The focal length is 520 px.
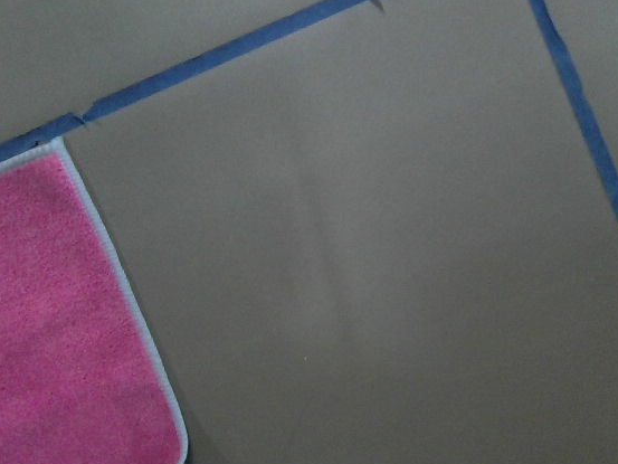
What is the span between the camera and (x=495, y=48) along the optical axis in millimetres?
298

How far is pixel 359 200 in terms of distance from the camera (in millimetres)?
304

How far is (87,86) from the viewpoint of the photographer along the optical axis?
0.990 ft

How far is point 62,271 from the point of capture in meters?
0.305

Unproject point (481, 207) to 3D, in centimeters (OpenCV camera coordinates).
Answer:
(10.1, -1.4, 30.3)

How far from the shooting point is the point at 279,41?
29.9 cm

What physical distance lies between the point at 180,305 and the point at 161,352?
0.101ft

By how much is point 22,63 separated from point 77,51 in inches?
1.32

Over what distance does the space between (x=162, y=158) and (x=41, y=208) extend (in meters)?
0.078

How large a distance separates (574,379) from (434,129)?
17.0 cm

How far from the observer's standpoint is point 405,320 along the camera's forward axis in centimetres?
30.7

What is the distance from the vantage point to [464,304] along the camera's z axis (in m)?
0.306

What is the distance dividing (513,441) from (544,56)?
0.744ft

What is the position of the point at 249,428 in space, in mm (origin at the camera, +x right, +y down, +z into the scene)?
(-36, 118, 311)

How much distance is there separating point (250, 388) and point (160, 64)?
19.9 cm

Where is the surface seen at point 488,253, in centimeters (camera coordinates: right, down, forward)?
(10.6, 1.2, 30.5)

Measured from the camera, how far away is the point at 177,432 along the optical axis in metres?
0.310

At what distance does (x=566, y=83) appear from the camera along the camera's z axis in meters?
0.298
